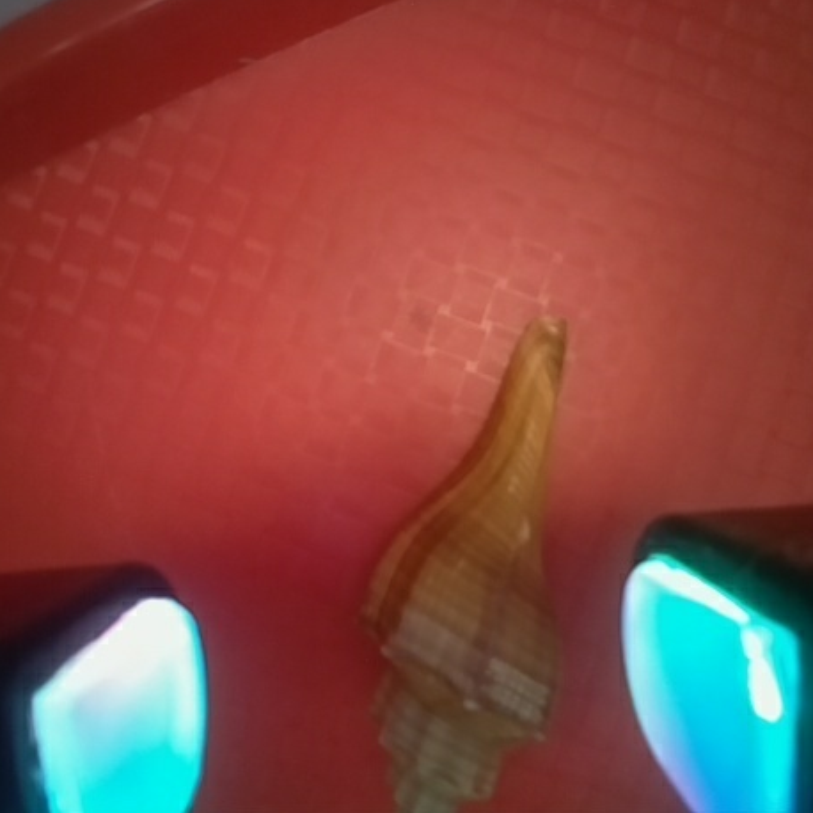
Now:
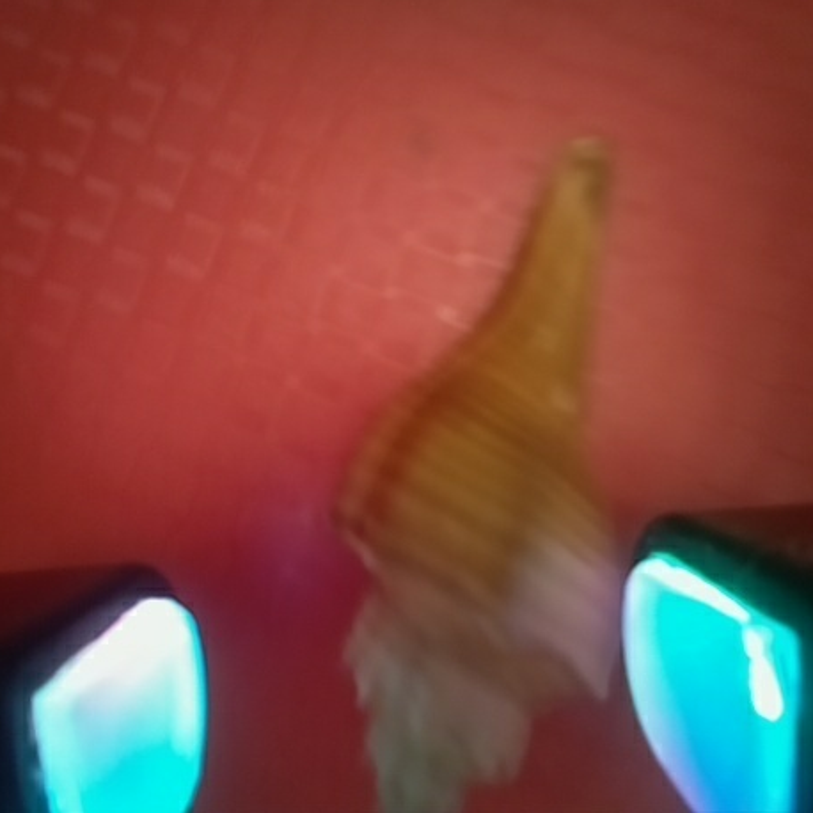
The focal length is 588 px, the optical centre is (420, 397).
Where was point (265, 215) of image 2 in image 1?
[300, 375]
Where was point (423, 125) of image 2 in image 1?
[420, 303]
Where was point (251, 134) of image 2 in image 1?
[287, 311]
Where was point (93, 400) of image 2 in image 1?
[169, 519]
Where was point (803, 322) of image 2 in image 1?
[719, 448]
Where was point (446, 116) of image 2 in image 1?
[438, 295]
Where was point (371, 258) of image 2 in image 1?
[382, 407]
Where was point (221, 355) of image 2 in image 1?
[267, 484]
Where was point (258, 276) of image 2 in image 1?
[295, 422]
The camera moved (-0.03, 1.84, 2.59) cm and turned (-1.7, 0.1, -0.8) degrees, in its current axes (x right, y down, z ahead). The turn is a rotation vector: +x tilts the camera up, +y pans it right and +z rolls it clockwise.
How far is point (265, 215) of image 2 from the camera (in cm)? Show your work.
In image 1: (300, 375)
Lens distortion: small
With the camera's turn undone = (300, 375) rotated by (1.7, -0.1, 0.8) degrees = (299, 356)
Parallax in y = 356 − 215 = 141 px
Pixels from centre = 356 − 397 = -41 px
Depth = (focal length × move down − pixels from centre × move ahead) ÷ parallax = (588 × 1.84 − (-41) × 2.59) ÷ 141 = (1081.92 − (-106.19)) ÷ 141 = 1188.11 ÷ 141 = 8.4 cm
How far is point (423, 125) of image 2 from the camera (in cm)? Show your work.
In image 1: (420, 303)
Lens distortion: small
With the camera's turn undone = (420, 303) rotated by (1.7, -0.1, 0.8) degrees = (420, 285)
Parallax in y = 285 − 125 = 160 px
Pixels from centre = 285 − 397 = -112 px
Depth = (focal length × move down − pixels from centre × move ahead) ÷ parallax = (588 × 1.84 − (-112) × 2.59) ÷ 160 = (1081.92 − (-290.08)) ÷ 160 = 1372 ÷ 160 = 8.6 cm
